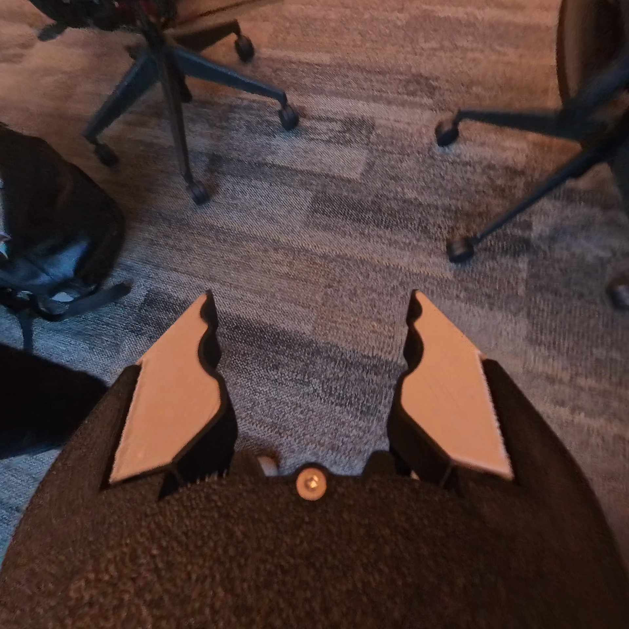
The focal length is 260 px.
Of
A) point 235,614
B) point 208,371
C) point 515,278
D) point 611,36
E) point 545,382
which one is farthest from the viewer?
point 515,278

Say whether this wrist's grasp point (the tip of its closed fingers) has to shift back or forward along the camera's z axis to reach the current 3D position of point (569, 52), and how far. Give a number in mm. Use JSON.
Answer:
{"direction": "forward", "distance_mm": 288}

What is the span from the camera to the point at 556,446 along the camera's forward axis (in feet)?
0.206

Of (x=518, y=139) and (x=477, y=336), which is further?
(x=518, y=139)

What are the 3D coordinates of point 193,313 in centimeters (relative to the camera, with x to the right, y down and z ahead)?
(-5.1, -0.1, 11.0)

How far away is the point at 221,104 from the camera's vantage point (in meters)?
0.943

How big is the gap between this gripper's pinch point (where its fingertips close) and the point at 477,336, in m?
0.654

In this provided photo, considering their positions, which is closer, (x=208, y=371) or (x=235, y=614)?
(x=235, y=614)

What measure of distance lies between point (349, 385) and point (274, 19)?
1.404 metres

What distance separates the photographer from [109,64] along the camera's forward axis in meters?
1.050

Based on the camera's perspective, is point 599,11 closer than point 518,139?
Yes

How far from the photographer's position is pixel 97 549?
0.152 ft

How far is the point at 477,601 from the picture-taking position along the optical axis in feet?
0.127

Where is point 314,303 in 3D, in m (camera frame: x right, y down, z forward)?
(0.000, -0.029, 0.721)

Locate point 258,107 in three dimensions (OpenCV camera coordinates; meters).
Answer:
(-0.195, -0.724, 0.923)

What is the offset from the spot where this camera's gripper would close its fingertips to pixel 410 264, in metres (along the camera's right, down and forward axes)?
(0.263, -0.122, 0.572)

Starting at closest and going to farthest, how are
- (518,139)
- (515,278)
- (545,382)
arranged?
(545,382), (515,278), (518,139)

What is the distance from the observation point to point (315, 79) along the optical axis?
0.932 m

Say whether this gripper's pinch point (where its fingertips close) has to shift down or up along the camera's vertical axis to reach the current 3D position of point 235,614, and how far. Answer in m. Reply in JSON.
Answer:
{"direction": "down", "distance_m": 0.057}

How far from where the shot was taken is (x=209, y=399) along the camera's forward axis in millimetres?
73

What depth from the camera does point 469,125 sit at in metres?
0.823

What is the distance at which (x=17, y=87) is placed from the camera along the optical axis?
106.4cm

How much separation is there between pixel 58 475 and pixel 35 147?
0.824 m

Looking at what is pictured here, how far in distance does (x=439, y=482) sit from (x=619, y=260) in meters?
0.986

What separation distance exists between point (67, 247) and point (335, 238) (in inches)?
27.18

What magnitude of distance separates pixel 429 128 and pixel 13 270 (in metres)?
1.196

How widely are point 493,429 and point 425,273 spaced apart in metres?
0.710
